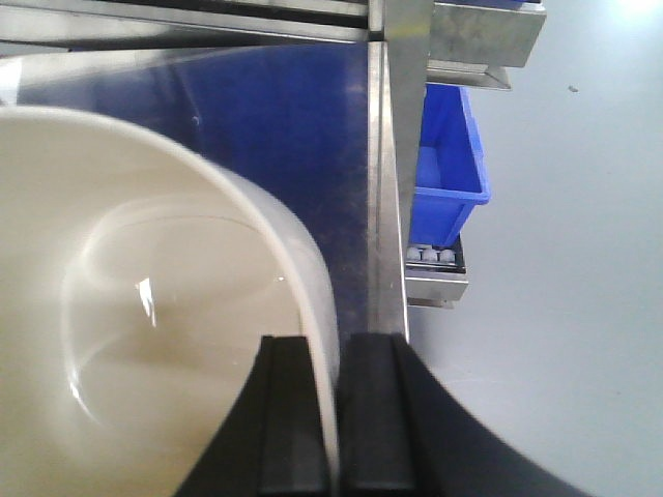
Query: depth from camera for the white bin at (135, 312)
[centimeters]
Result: 18.9 centimeters
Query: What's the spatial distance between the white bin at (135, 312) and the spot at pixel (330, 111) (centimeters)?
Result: 32.3 centimeters
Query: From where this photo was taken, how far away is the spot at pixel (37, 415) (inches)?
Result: 6.7 inches
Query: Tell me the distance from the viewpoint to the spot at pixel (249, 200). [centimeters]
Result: 11.1 centimeters
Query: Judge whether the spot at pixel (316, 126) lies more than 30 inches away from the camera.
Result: no
